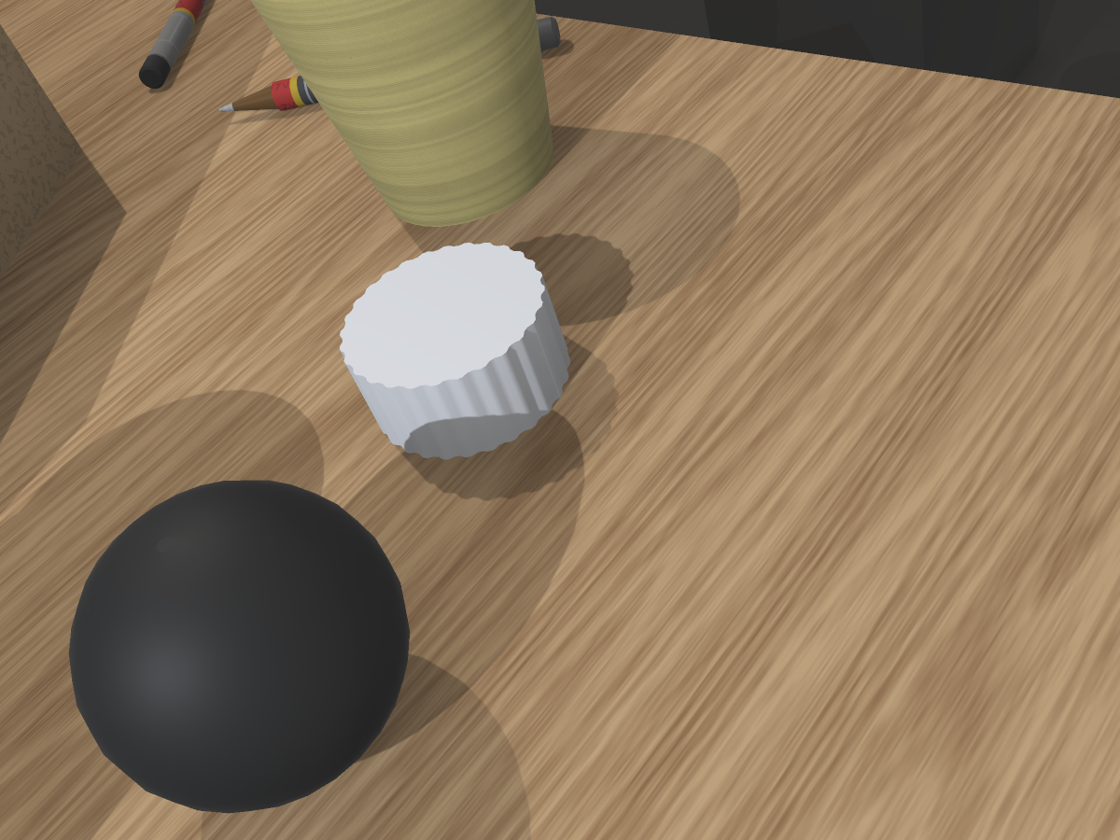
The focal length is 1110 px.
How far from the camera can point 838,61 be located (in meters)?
0.327

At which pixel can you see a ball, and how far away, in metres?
[239,646], 0.168 metres

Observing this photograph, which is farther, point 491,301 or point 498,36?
point 498,36

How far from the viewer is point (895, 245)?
0.870ft

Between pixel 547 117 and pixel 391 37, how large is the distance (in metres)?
0.064

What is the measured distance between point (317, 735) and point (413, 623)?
0.167ft

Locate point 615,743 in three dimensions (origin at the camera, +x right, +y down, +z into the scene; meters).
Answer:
(0.010, 0.057, 0.195)

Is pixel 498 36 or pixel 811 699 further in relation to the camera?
pixel 498 36

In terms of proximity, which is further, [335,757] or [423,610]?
[423,610]

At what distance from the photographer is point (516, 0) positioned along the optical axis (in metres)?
0.284

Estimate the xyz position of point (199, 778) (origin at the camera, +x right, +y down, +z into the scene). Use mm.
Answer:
(-56, 56, 173)

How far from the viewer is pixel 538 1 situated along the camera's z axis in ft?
7.383

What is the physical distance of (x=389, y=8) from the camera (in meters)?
0.263

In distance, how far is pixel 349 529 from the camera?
0.624 feet

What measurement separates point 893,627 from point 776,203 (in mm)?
130

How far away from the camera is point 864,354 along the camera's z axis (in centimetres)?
24.4

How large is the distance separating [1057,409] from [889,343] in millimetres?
38

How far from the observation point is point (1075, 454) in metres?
0.212
